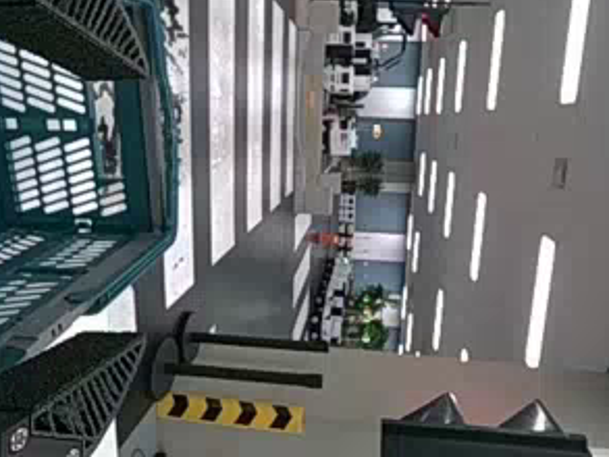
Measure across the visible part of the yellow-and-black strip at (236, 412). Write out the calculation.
Physical span ≈ 78.0 cm
Edges: (159, 404), (302, 420)
Apparent span = sqrt((302 - 159)^2 + (420 - 404)^2) = 144 px
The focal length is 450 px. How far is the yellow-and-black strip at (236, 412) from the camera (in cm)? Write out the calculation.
Depth = focal length * physical span / apparent span = 450 * 78.0 / 144 = 243.8 cm
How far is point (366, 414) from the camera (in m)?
2.394
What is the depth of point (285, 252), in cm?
616.6
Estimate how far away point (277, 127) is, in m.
5.076
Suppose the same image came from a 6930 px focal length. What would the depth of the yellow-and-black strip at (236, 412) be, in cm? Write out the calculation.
Depth = focal length * physical span / apparent span = 6930 * 78.0 / 144 = 3753.8 cm
